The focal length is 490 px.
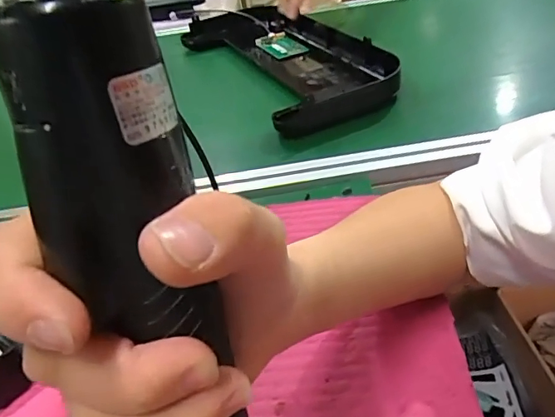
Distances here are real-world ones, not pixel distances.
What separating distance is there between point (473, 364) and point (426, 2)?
0.778 m

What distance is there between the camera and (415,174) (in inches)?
20.73

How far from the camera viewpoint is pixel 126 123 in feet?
0.382

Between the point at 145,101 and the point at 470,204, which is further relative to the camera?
the point at 470,204

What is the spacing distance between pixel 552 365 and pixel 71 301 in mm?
1096

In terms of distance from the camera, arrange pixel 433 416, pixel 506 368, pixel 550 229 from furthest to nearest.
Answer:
pixel 506 368, pixel 433 416, pixel 550 229

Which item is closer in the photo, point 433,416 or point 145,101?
point 145,101

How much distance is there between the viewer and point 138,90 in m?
0.117

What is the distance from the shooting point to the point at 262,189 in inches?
20.62

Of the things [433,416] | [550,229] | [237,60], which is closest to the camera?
[550,229]

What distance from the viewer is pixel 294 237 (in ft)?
1.453

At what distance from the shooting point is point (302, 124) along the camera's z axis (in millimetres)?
591

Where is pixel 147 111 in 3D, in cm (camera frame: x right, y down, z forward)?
(-3.1, -2.4, 12.0)

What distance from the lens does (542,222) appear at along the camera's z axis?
252 millimetres

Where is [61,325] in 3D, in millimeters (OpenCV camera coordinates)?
(-49, 27, 117)

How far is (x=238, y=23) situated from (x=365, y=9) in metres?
0.265

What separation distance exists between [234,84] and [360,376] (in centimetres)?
59.1

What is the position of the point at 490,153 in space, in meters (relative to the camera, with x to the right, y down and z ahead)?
(0.149, -0.039, 0.328)

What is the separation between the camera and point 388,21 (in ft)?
3.285

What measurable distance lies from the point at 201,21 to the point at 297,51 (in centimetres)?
22.9

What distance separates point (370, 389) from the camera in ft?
1.037

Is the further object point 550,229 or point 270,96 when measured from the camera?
point 270,96

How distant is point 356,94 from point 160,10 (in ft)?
2.145
